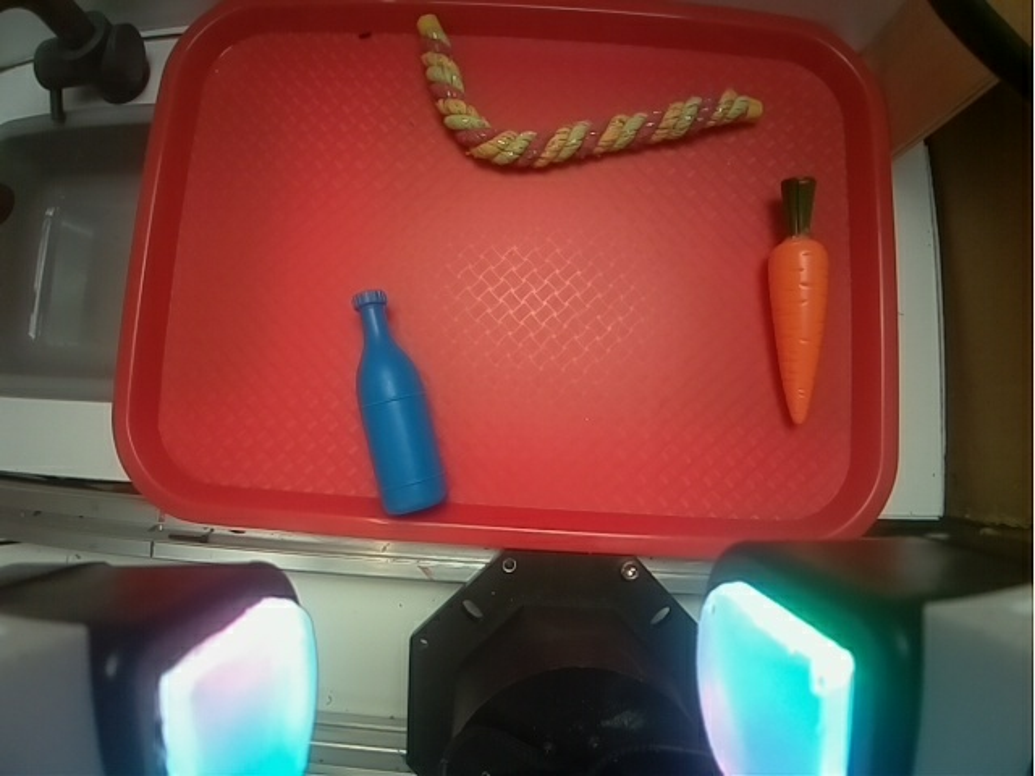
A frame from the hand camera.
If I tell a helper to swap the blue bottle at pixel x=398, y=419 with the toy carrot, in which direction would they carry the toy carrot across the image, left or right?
left

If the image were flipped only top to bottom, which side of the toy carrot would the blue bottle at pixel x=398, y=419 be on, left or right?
left

